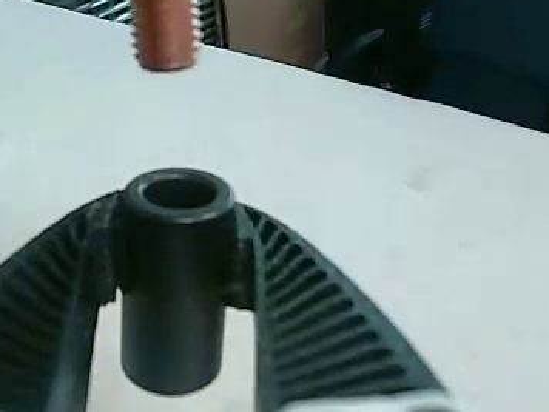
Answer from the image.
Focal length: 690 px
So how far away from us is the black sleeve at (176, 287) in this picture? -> 4.8in
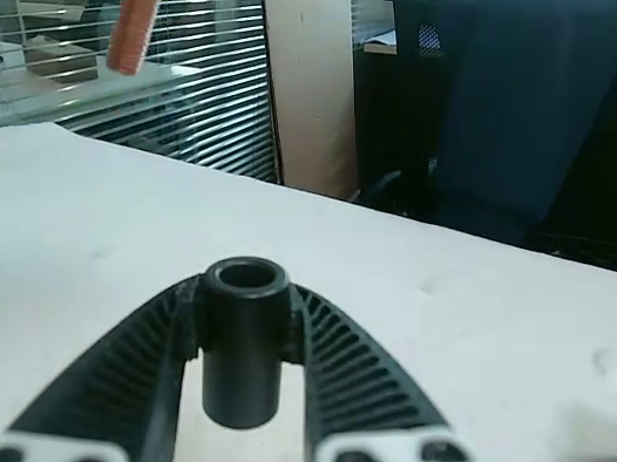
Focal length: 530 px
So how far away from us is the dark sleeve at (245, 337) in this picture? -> 4.7in
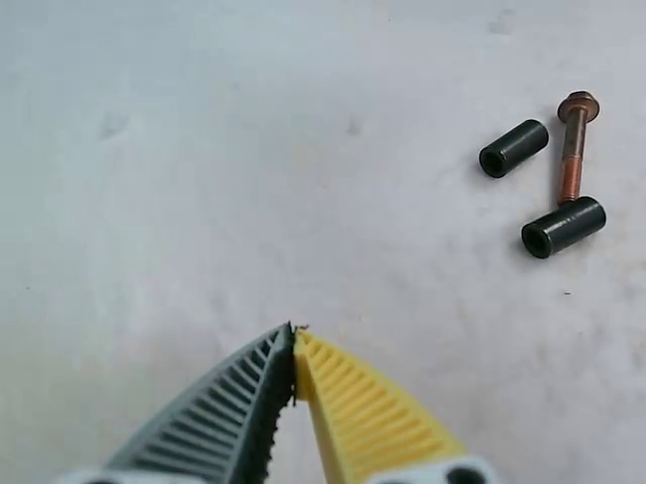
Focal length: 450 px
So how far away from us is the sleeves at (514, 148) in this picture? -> 8.9in
